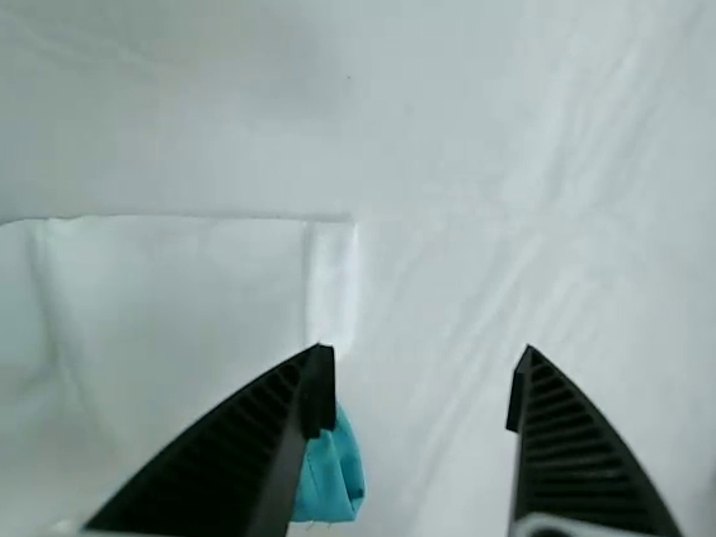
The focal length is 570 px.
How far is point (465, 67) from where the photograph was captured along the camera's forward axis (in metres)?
0.187

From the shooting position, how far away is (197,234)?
0.203 metres

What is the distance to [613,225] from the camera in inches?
7.91

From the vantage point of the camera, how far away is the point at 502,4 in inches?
7.15

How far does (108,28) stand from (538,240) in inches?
6.28

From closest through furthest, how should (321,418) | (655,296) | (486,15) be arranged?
(321,418) < (486,15) < (655,296)

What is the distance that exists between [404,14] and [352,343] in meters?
0.114

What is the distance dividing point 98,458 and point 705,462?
234 mm

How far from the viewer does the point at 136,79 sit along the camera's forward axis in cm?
19.1

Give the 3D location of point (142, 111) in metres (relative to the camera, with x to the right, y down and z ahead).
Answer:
(-0.072, -0.052, 0.194)

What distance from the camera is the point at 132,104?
19.3 cm

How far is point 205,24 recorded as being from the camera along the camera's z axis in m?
0.186

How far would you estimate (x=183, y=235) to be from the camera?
0.667ft

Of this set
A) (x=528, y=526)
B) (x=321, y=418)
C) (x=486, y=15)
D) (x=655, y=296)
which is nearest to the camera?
(x=528, y=526)

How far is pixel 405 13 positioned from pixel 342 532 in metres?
0.201

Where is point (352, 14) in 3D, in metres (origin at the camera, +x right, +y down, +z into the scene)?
(-0.002, -0.080, 0.184)

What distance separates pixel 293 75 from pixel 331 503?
0.158 meters

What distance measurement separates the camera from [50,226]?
19.4 centimetres

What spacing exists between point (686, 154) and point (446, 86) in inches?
3.30

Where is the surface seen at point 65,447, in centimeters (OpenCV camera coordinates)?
(-10.4, 6.4, 20.4)

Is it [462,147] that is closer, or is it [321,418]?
[321,418]

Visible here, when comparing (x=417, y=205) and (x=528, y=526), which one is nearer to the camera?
(x=528, y=526)

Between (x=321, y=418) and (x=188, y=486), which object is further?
(x=321, y=418)
